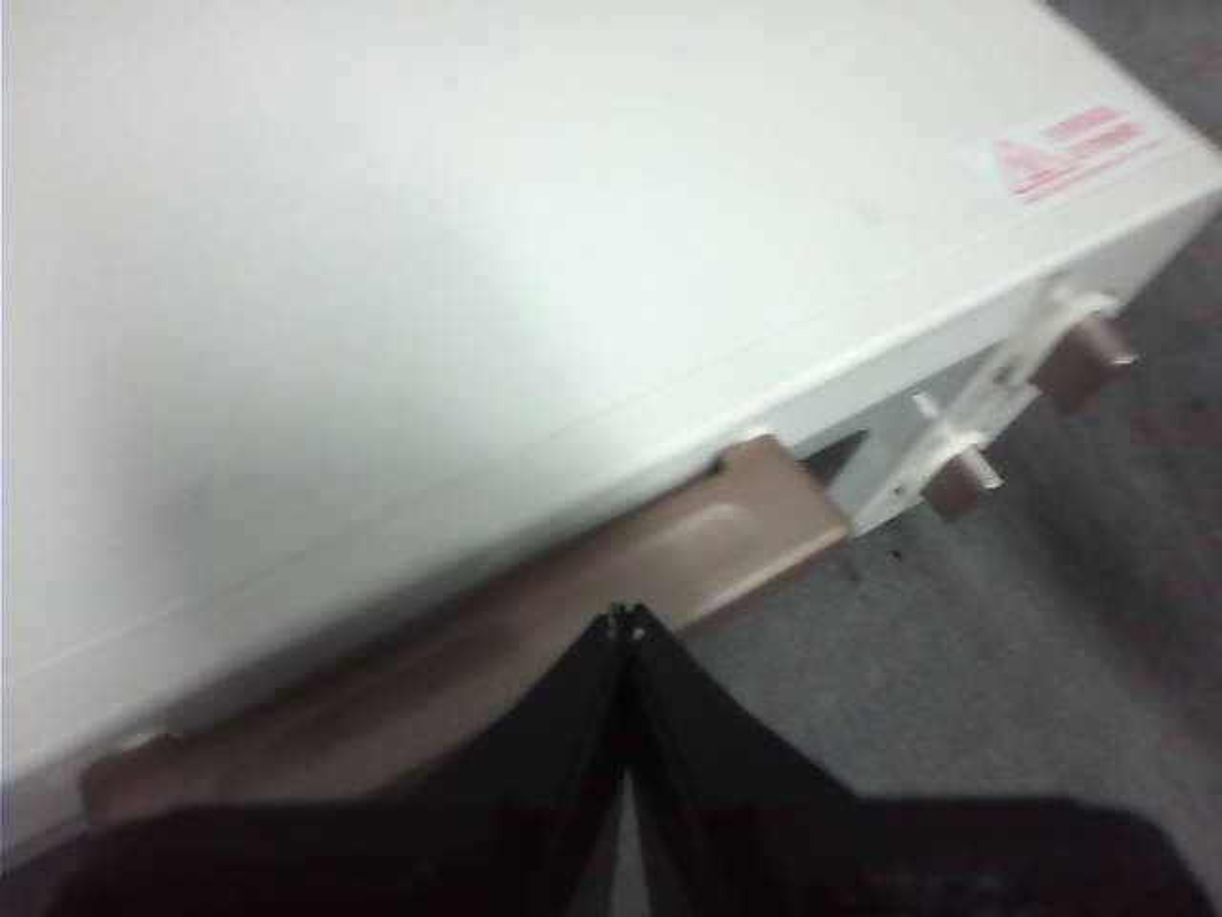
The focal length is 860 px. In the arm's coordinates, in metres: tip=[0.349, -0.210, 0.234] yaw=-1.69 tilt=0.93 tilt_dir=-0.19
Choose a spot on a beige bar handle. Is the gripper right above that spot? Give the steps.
Beige bar handle: at (571, 612)
Where the gripper would land: (623, 698)
Gap right in the image ≈ -0.008 m
Gap up in the image ≈ 0.019 m
Image right, in the arm's axes = (cos(yaw), sin(yaw)) = (cos(-1.69), sin(-1.69)) = (-0.119, -0.993)
Image up, in the arm's axes = (-sin(yaw), cos(yaw)) = (0.993, -0.119)
Move = gap right × image right + gap up × image up = -0.008 × (-0.119, -0.993) + 0.019 × (0.993, -0.119) = (0.020, 0.006) m
Target = tip + move = (0.349, -0.210) + (0.020, 0.006) = (0.369, -0.204) m
Distance to move = √(0.020² + 0.006²) = 0.021 m
Lined up (within 0.02 m)? 0.021 ≥ 0.02, so no
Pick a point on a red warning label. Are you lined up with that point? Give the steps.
Red warning label: at (1064, 149)
Where the gripper would land: (623, 698)
Gap right in the image ≈ 0.104 m
Gap up in the image ≈ 0.131 m
Image right, in the arm's axes = (cos(yaw), sin(yaw)) = (cos(-1.69), sin(-1.69)) = (-0.119, -0.993)
Image up, in the arm's axes = (-sin(yaw), cos(yaw)) = (0.993, -0.119)
Move = gap right × image right + gap up × image up = 0.104 × (-0.119, -0.993) + 0.131 × (0.993, -0.119) = (0.118, -0.119) m
Target = tip + move = (0.349, -0.210) + (0.118, -0.119) = (0.467, -0.329) m
Distance to move = √(0.118² + (-0.119)²) = 0.168 m
Lined up (within 0.02 m)? 0.168 ≥ 0.02, so no
